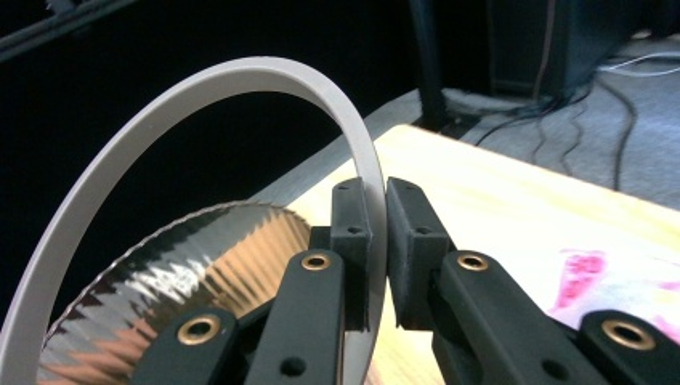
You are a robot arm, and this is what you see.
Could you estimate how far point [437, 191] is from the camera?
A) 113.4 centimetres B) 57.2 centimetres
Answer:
B)
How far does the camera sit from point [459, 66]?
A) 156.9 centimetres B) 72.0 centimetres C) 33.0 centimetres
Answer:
A)
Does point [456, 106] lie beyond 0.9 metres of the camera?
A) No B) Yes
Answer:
B)
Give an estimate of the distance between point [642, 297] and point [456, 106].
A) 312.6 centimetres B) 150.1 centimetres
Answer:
B)
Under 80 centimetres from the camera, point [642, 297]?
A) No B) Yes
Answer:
B)
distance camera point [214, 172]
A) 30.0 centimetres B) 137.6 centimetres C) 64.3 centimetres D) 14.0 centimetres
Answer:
B)
